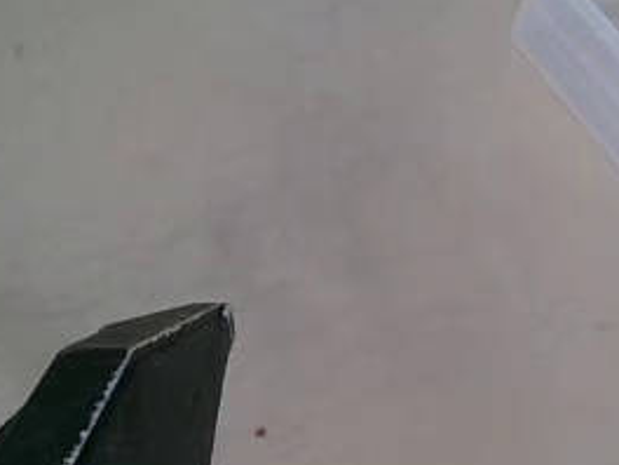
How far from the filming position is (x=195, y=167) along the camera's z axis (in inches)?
12.10

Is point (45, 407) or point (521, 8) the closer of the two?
point (45, 407)

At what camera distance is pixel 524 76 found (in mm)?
355

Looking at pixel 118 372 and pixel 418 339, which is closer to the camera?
pixel 118 372

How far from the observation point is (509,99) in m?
0.347

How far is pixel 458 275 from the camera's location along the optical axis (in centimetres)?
30.1

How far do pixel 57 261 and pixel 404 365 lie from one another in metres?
0.106

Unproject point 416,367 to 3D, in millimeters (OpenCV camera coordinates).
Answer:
(33, 41, 280)

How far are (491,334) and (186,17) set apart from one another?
15.6 cm

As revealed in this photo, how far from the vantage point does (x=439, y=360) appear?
283mm

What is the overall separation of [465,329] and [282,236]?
6.5 centimetres

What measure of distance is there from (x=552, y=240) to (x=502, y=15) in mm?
106

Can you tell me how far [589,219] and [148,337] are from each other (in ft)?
0.861

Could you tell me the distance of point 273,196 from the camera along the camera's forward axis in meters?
0.307

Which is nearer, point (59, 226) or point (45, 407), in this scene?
point (45, 407)

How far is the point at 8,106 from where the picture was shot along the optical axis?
0.309 meters

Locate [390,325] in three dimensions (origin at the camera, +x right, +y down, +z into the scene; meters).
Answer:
(0.026, 0.028, 0.287)

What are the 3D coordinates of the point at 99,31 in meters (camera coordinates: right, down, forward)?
(-0.070, -0.069, 0.331)

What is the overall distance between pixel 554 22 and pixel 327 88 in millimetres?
88

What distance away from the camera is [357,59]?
344 millimetres

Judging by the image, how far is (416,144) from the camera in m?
0.327
